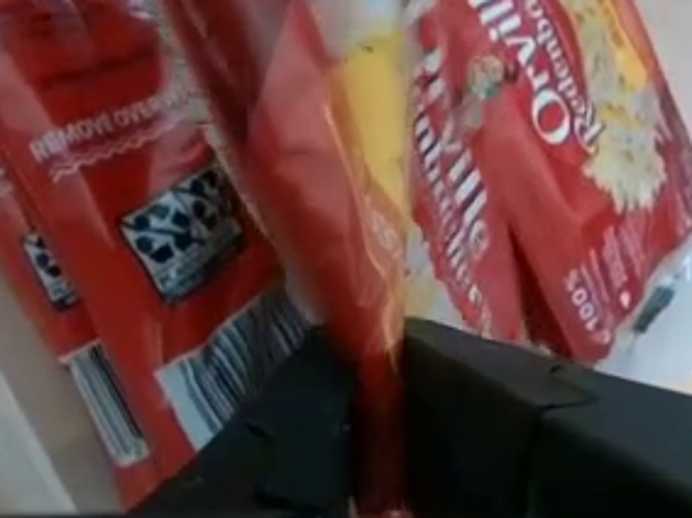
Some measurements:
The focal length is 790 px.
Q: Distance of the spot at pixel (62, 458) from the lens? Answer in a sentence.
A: Along the camera's viewing axis, the spot at pixel (62, 458) is 177 mm out.
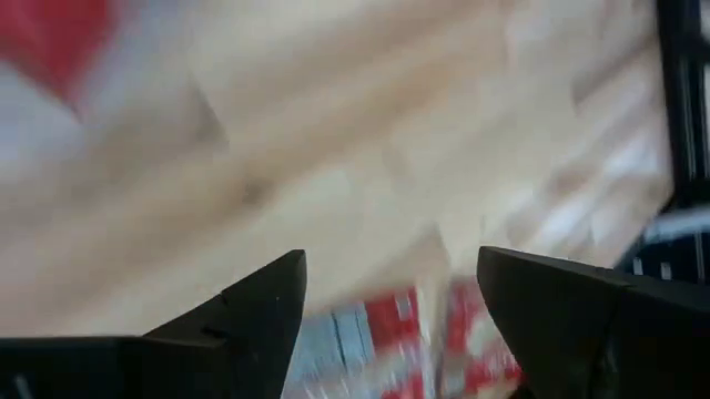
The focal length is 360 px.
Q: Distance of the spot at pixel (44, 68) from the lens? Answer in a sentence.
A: Along the camera's viewing axis, the spot at pixel (44, 68) is 165 mm out.
